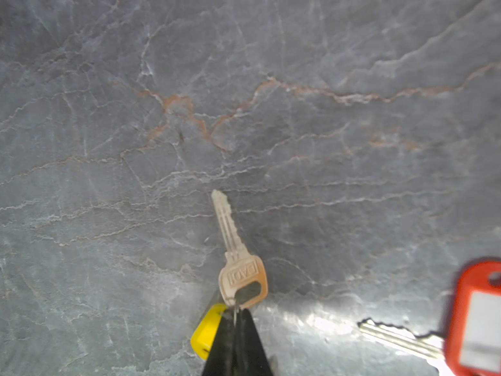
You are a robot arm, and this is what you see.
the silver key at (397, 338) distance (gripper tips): 73 millimetres
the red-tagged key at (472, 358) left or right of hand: right
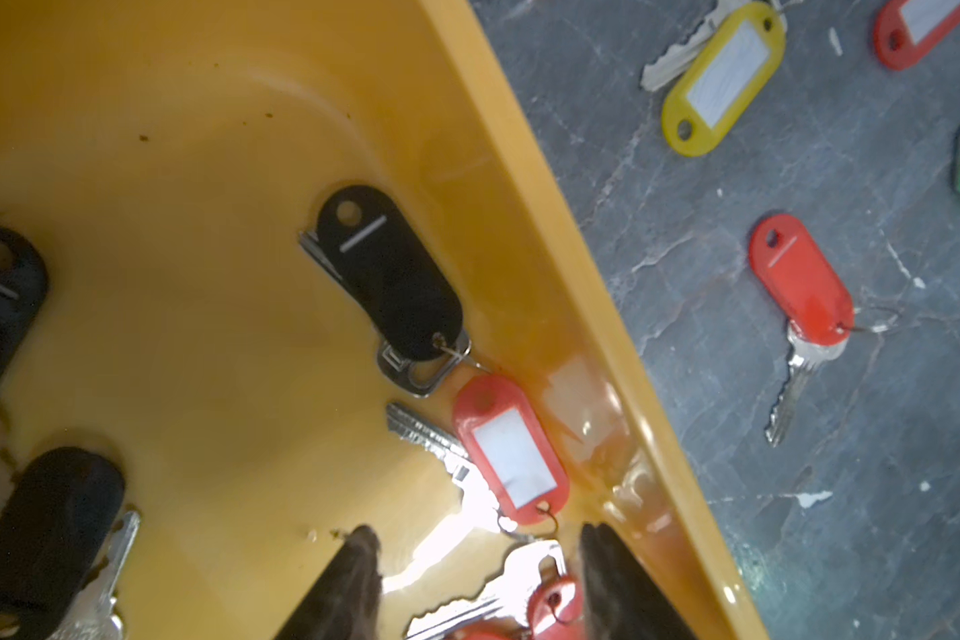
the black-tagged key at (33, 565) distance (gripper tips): 105 millimetres
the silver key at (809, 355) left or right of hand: right
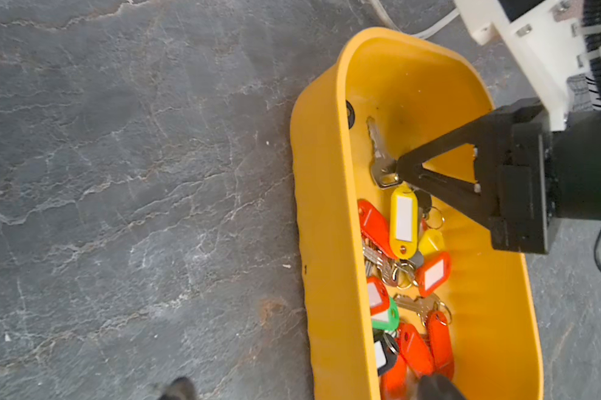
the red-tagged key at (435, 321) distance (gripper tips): 238 millimetres
